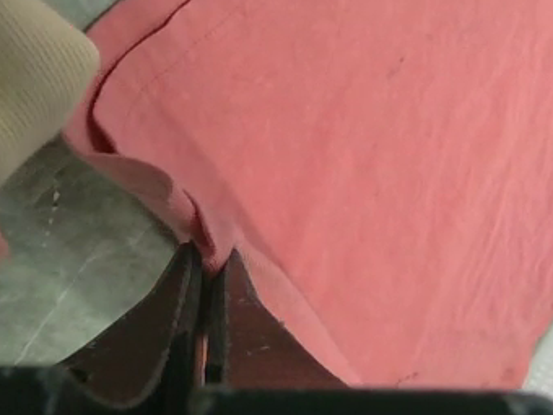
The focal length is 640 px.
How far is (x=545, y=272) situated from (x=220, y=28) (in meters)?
0.54

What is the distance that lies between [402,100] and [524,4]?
0.12 metres

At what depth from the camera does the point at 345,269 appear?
360 millimetres

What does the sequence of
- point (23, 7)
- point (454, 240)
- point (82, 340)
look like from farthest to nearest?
point (454, 240), point (82, 340), point (23, 7)

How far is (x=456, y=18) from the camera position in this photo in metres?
0.34

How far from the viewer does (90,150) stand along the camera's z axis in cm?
20.3

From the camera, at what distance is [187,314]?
0.10 m

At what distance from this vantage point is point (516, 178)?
499 millimetres

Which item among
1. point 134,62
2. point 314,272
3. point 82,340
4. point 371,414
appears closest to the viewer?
point 371,414

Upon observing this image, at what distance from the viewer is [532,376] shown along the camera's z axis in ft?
2.48

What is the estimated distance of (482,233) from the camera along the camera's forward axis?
1.603ft

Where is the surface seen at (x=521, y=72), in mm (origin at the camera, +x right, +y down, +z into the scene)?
(161, -89, 425)

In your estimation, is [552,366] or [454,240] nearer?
[454,240]

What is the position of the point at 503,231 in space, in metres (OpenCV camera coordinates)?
(0.182, 0.019, 0.525)

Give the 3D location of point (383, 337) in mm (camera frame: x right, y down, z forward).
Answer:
(70, 86, 432)

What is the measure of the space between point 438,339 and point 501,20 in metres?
0.25

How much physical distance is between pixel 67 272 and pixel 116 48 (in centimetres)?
8.1

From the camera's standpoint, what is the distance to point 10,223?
0.650ft

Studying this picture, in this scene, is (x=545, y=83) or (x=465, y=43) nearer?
(x=465, y=43)

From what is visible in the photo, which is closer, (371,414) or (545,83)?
(371,414)

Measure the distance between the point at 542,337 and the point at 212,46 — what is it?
0.66 meters

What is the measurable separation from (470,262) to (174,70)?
0.34 metres

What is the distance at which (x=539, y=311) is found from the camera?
703mm
